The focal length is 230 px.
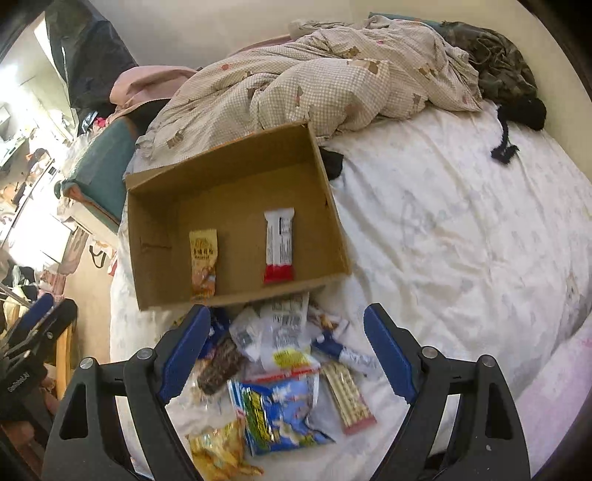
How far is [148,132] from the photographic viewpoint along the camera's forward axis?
0.687 m

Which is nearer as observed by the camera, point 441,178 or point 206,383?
point 206,383

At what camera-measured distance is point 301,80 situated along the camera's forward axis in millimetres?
386

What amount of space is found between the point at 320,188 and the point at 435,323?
0.242 metres

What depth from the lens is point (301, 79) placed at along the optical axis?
387 mm

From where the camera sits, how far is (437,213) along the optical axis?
283mm

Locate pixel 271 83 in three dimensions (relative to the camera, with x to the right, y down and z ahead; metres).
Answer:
(-0.034, -0.370, 0.423)

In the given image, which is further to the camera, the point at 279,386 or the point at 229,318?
the point at 229,318

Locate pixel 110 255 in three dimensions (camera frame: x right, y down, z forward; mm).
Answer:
(-1108, 57, 1123)

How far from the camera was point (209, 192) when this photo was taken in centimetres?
35.7

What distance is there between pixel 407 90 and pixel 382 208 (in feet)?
1.026

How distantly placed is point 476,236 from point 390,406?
0.254 metres

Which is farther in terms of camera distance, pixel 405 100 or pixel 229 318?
pixel 405 100

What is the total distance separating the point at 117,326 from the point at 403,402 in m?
0.514

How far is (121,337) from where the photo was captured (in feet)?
1.119

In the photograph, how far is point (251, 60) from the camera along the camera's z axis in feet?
1.561

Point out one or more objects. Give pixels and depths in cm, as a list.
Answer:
- blue bag (281, 414): 18.8 cm
- white-and-red bar (280, 246): 31.6 cm
- dark bar (221, 366): 24.9 cm
- yellow snack packet (202, 263): 33.4 cm
- open cardboard box (155, 244): 32.4 cm
- crumpled beige duvet (333, 74): 34.9 cm

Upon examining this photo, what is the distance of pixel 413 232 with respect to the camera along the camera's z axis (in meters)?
0.285
